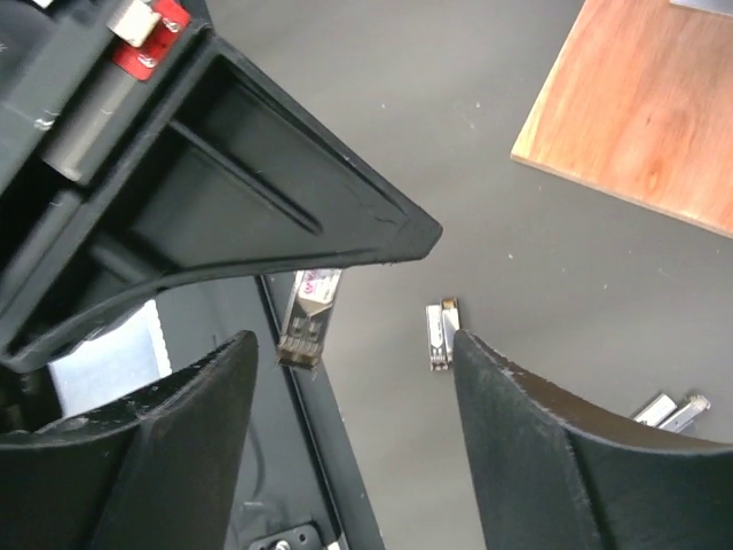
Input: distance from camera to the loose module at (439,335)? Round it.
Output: 39 cm.
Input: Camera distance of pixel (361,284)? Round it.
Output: 42 cm.
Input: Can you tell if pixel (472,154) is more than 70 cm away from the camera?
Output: No.
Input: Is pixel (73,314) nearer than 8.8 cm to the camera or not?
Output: No.
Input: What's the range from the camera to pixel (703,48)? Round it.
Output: 37 cm.
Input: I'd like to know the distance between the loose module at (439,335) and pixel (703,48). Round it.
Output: 32 cm.
